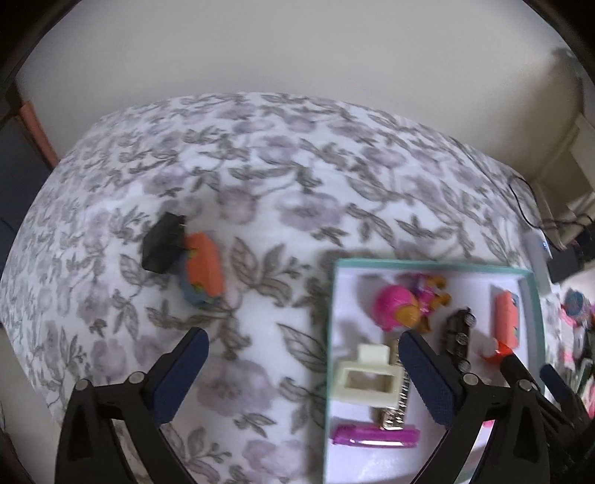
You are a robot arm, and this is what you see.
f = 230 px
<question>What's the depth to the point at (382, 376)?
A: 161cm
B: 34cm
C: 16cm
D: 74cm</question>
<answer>C: 16cm</answer>
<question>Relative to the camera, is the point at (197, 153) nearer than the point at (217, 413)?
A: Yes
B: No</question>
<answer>B: No</answer>
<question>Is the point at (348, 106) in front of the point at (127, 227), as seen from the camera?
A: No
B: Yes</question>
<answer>A: No</answer>
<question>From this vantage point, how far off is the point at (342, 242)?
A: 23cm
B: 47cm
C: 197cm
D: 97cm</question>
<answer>A: 23cm</answer>
